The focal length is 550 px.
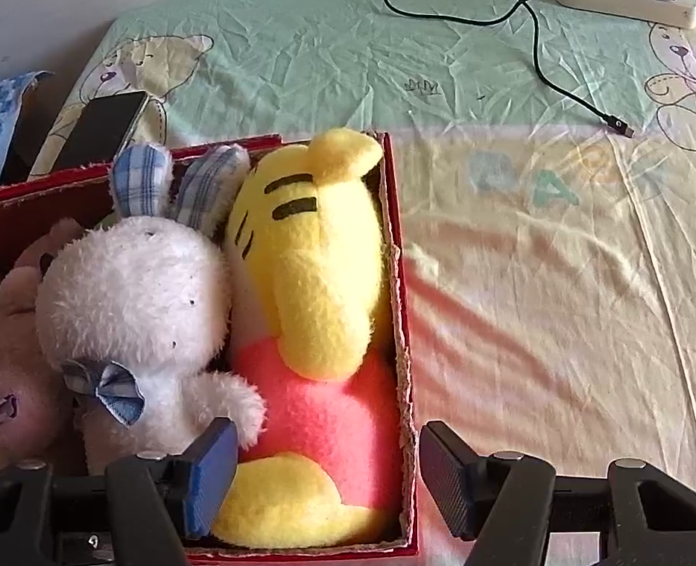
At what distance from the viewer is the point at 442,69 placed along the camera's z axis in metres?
0.474

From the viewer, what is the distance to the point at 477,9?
521 millimetres

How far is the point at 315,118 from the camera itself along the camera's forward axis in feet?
1.509

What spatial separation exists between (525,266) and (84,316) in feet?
0.923

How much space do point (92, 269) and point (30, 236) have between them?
0.167m

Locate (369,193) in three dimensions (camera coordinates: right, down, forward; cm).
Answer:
(0.9, -3.9, 24.0)

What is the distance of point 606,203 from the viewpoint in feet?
1.244

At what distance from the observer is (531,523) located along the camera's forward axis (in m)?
0.071

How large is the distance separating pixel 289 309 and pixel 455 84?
13.69 inches

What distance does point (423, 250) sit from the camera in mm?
377

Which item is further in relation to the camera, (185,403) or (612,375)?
(612,375)

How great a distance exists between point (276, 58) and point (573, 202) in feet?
1.031

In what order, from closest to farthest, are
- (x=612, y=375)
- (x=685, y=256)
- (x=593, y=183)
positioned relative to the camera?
(x=612, y=375), (x=685, y=256), (x=593, y=183)

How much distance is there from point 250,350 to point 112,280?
59 millimetres

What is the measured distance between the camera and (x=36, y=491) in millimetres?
73

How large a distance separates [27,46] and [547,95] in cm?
69.4

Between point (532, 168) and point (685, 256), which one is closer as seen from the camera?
point (685, 256)

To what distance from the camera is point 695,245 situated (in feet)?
1.153

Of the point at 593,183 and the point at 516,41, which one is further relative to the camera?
the point at 516,41

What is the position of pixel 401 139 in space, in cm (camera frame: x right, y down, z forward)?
(4.3, -11.5, 43.5)

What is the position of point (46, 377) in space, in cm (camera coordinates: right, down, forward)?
(-12.8, 4.0, 21.0)

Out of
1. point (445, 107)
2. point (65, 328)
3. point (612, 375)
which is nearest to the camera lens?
point (65, 328)

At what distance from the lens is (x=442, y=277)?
1.199 feet
